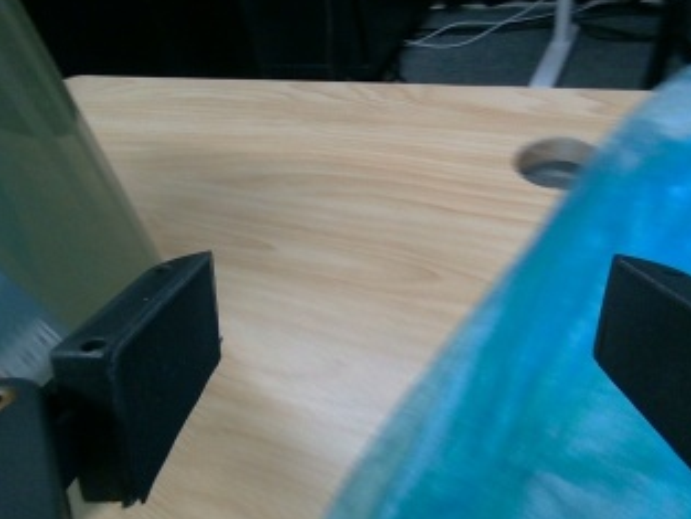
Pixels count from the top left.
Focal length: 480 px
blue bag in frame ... yes
